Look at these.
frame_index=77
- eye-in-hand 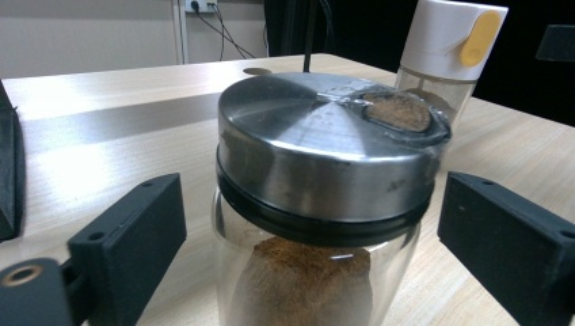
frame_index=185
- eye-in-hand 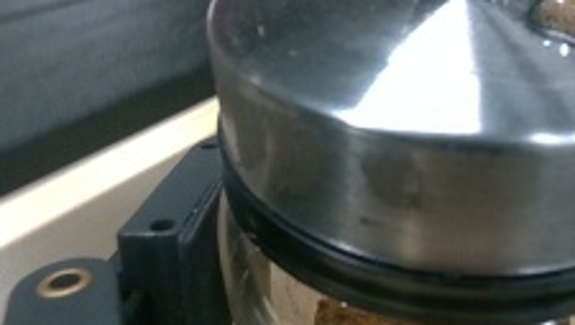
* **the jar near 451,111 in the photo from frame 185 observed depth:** 5.1 cm
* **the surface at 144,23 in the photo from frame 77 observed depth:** 146.9 cm
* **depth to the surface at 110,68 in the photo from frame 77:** 147.0 cm
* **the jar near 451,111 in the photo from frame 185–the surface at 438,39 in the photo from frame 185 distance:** 1.4 cm
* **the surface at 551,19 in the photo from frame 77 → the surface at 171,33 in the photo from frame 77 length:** 157.7 cm
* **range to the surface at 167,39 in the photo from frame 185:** 28.7 cm
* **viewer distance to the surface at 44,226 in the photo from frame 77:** 18.1 cm
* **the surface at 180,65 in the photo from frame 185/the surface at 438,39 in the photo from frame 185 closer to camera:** the surface at 438,39 in the photo from frame 185
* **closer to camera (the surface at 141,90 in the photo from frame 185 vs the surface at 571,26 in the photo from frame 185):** the surface at 571,26 in the photo from frame 185
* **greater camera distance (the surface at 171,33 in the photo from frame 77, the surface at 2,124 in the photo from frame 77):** the surface at 171,33 in the photo from frame 77
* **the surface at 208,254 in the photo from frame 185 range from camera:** 8.0 cm
